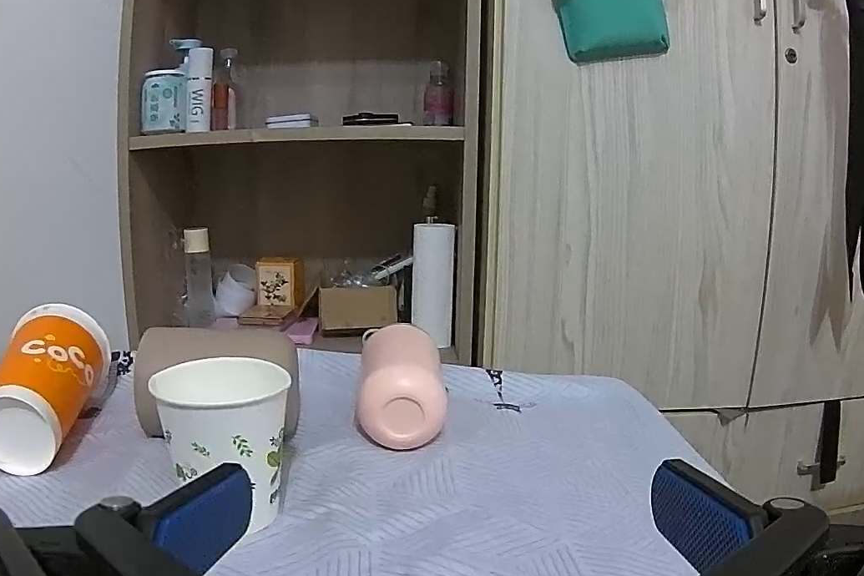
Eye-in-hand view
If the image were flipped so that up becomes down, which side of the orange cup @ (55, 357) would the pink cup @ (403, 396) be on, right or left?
right

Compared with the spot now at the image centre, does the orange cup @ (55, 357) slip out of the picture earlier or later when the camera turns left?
later

